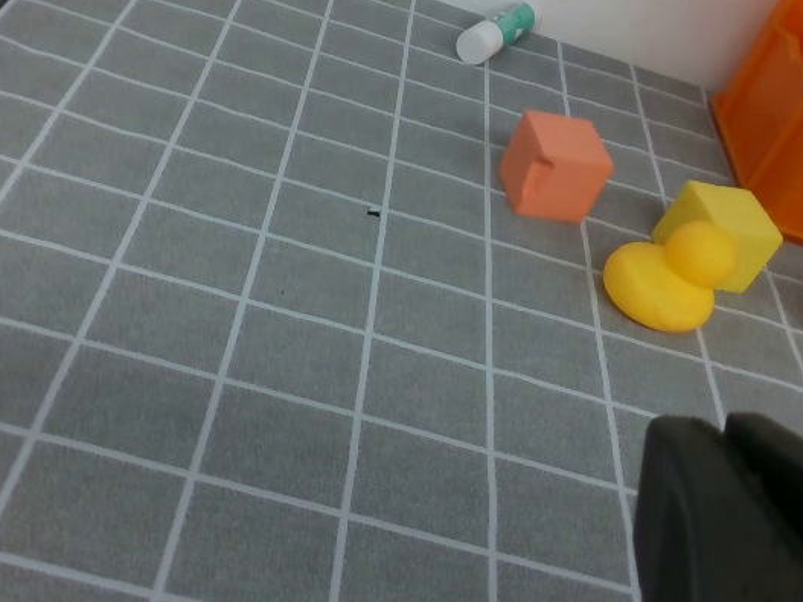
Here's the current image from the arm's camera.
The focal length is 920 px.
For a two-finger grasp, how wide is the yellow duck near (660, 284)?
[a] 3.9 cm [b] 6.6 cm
a

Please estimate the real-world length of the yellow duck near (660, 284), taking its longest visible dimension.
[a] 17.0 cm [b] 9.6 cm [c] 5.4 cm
c

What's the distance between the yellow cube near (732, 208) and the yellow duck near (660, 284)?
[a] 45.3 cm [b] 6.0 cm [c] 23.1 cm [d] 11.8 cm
b

